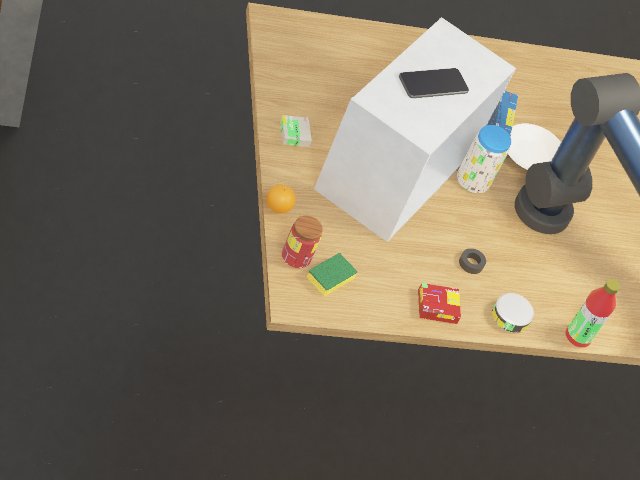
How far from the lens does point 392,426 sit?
171.42 inches

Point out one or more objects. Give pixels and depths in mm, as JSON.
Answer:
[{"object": "box", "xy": [295, 131], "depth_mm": 3588}]

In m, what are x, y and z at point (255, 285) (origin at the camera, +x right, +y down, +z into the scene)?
(-0.182, 0.128, 4.528)

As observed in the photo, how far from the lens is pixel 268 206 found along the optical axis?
3.459 meters

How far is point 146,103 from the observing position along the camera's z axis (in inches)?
190.87

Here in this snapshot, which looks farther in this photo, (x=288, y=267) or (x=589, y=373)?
(x=589, y=373)

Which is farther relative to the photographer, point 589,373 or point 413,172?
point 589,373

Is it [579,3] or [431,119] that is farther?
[579,3]

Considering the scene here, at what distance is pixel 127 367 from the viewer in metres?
4.244

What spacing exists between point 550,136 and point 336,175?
24.56 inches

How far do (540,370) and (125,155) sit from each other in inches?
53.35

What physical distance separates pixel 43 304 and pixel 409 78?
1400mm

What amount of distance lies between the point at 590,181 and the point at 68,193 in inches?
64.67

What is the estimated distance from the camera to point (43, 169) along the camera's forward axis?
458.3 centimetres

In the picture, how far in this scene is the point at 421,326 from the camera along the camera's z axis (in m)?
3.366

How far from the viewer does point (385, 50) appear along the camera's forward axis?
12.682 feet

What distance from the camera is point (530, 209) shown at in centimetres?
361.4

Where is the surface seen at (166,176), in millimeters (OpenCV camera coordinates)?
(-448, -185, 4690)
